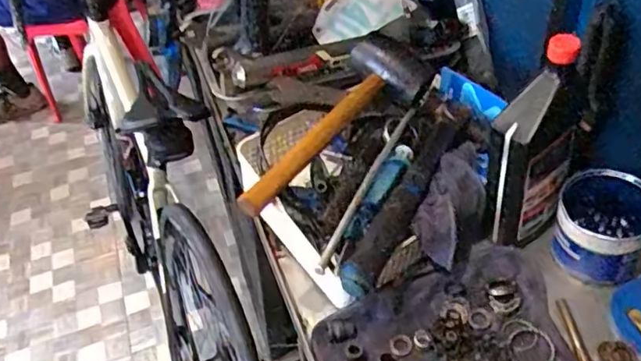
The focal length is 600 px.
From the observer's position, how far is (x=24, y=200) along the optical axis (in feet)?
6.816

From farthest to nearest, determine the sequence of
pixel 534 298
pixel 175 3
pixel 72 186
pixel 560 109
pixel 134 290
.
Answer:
1. pixel 72 186
2. pixel 134 290
3. pixel 175 3
4. pixel 534 298
5. pixel 560 109

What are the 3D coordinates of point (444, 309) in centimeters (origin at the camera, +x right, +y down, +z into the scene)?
(13.9, 14.4, 67.3)

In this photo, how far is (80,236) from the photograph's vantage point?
1.970 metres

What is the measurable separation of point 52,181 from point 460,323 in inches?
72.72

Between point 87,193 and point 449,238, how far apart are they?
1659 millimetres

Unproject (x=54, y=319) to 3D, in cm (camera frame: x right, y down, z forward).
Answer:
(-75.1, 39.2, 174.5)

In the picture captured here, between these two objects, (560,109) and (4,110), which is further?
(4,110)

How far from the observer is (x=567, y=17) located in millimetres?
695

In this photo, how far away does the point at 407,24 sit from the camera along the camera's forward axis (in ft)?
3.058

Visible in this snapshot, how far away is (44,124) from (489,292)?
217.7 centimetres

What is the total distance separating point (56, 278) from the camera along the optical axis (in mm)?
1872

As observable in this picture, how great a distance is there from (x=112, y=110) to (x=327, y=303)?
108.1cm

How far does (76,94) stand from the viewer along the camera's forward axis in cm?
251.7

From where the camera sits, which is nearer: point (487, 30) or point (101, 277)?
point (487, 30)

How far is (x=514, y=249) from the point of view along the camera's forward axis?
2.345 ft

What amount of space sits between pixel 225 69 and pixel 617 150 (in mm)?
495

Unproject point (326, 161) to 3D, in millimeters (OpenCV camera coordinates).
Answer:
(9, -27, 860)

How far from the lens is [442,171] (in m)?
0.719

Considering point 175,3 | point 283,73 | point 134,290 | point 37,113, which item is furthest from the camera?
point 37,113

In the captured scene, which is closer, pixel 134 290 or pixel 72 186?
pixel 134 290

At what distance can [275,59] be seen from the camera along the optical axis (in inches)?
33.19

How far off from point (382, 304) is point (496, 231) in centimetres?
16.8
